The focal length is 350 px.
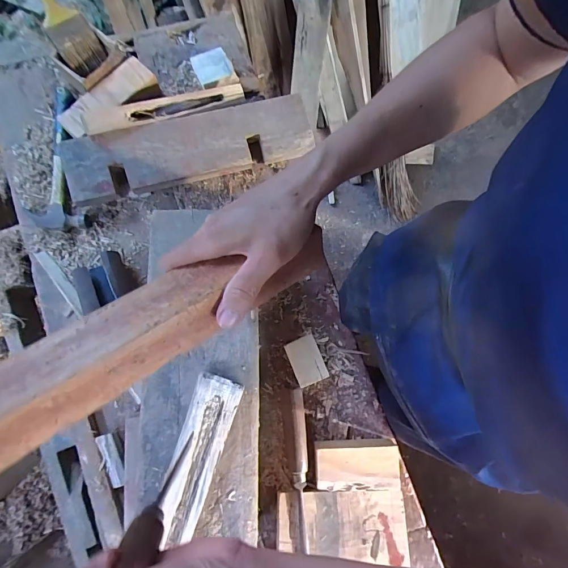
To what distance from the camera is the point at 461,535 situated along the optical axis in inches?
44.30

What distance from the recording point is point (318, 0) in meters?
0.868

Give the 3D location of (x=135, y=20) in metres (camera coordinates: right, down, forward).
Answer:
(-0.440, -0.781, 1.045)

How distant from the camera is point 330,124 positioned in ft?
3.828

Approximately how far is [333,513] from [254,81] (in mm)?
758

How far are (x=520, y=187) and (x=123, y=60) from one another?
0.706 metres

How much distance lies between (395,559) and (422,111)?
1.951 feet

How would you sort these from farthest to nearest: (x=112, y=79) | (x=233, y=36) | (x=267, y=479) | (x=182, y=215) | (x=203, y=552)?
1. (x=233, y=36)
2. (x=112, y=79)
3. (x=267, y=479)
4. (x=182, y=215)
5. (x=203, y=552)

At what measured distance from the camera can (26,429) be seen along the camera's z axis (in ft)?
0.692

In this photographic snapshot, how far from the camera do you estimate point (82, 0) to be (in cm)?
111.8

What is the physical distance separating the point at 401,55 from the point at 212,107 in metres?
0.818

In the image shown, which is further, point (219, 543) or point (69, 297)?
point (69, 297)

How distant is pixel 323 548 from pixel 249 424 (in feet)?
0.768

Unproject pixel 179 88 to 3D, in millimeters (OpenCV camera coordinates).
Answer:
(-200, -375, 674)

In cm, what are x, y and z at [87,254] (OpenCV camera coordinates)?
(-34.2, -5.1, 61.3)

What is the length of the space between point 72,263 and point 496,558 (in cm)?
145.0

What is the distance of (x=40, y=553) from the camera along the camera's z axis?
88.0 cm

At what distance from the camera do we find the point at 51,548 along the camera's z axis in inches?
35.34

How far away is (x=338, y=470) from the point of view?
1.760 feet

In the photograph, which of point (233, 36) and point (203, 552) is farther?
point (233, 36)

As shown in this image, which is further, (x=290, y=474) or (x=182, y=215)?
(x=290, y=474)

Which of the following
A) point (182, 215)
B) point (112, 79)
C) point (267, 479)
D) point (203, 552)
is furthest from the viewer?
point (112, 79)

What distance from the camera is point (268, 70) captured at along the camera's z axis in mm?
1121
